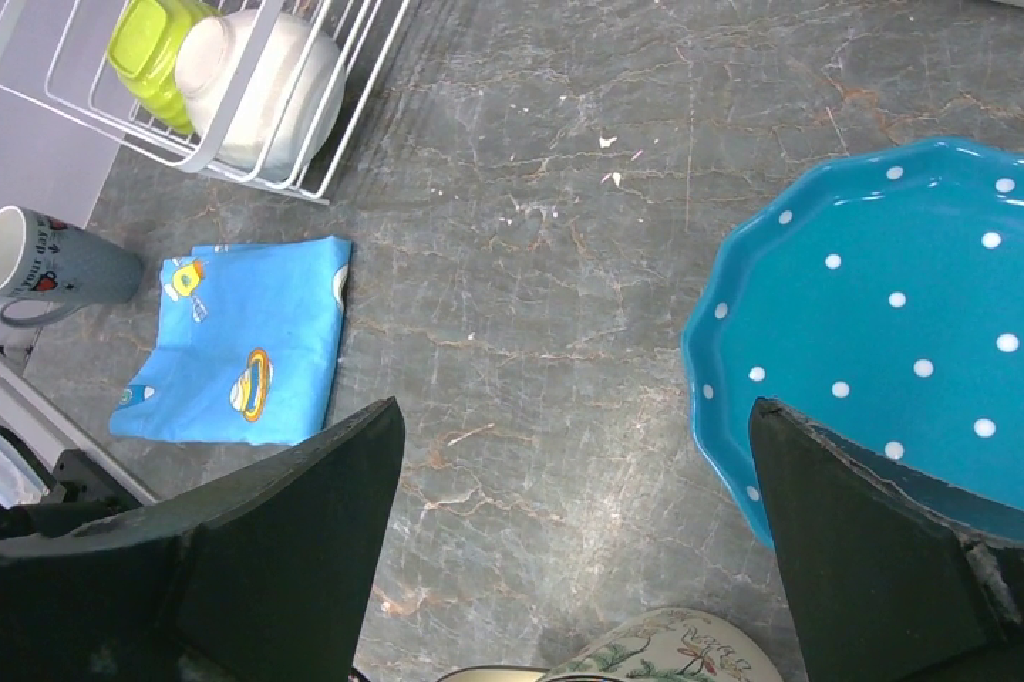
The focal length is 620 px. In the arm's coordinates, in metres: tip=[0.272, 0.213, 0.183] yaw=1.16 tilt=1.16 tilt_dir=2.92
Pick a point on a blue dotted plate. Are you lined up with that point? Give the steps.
Blue dotted plate: pixel (942, 301)
Spot straight below the gripper: (708, 446)
Error right in the picture ≈ 0.103 m
Error up in the picture ≈ 0.060 m
Picture right, in the arm's axes = (cos(yaw), sin(yaw)) = (cos(1.16), sin(1.16)) = (0.399, 0.917)
Picture up, in the arm's axes = (-sin(yaw), cos(yaw)) = (-0.917, 0.399)
Move = error right · picture right + error up · picture up = 0.103 · (0.399, 0.917) + 0.060 · (-0.917, 0.399) = (-0.014, 0.118) m
New position = tip + move = (0.272, 0.213) + (-0.014, 0.118) = (0.258, 0.331) m
Length of the move = √((-0.014)² + 0.118²) = 0.119 m
Lined up (within 0.02 m)? 0.119 ≥ 0.02, so no
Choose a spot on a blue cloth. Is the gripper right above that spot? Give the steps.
Blue cloth: pixel (231, 384)
Spot straight below the gripper: (708, 446)
Error right in the picture ≈ -0.331 m
Error up in the picture ≈ 0.052 m
Picture right, in the arm's axes = (cos(yaw), sin(yaw)) = (cos(1.16), sin(1.16)) = (0.399, 0.917)
Picture up, in the arm's axes = (-sin(yaw), cos(yaw)) = (-0.917, 0.399)
Move = error right · picture right + error up · picture up = -0.331 · (0.399, 0.917) + 0.052 · (-0.917, 0.399) = (-0.180, -0.283) m
New position = tip + move = (0.272, 0.213) + (-0.180, -0.283) = (0.092, -0.070) m
Length of the move = √((-0.180)² + (-0.283)²) = 0.335 m
Lined up (within 0.02 m)? 0.335 ≥ 0.02, so no
